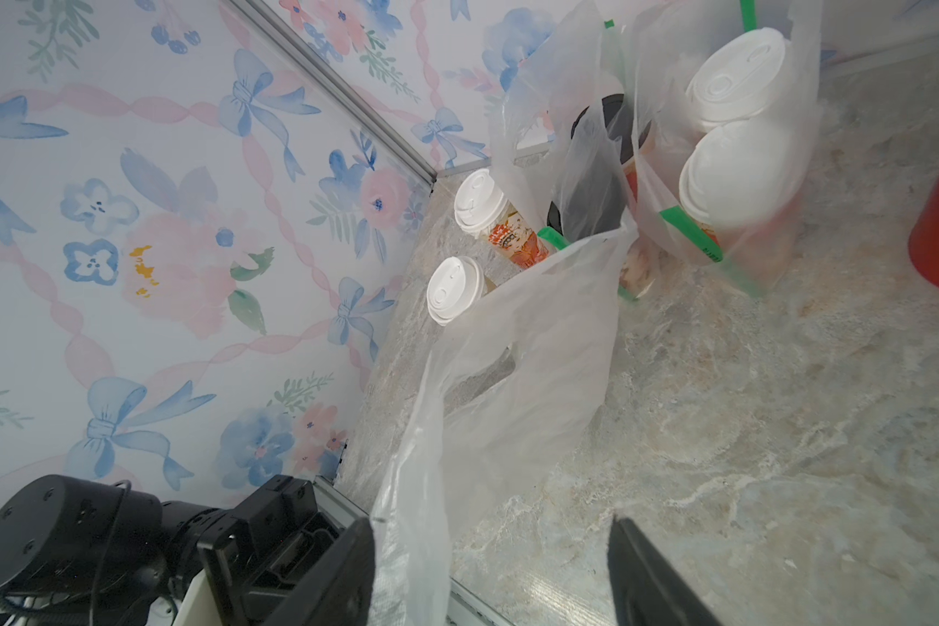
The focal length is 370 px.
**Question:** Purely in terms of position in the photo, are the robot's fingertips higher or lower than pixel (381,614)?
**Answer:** Higher

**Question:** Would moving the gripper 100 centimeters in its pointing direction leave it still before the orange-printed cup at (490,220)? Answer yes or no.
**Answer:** No

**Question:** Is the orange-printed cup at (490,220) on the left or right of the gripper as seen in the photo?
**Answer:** left

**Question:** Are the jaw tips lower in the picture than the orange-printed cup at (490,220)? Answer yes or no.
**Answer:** Yes

